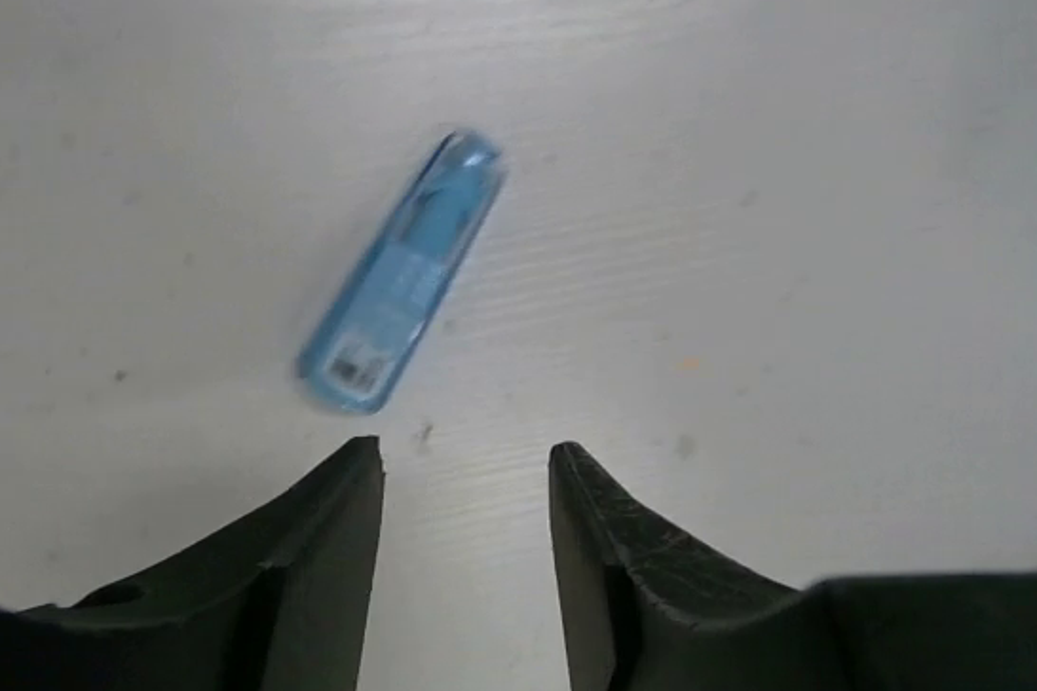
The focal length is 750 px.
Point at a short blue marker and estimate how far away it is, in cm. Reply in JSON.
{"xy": [403, 276], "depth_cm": 20.8}
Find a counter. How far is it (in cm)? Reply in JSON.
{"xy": [791, 135], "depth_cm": 23.8}
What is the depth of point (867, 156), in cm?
24.6
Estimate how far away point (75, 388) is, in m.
0.204
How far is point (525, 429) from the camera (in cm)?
23.8
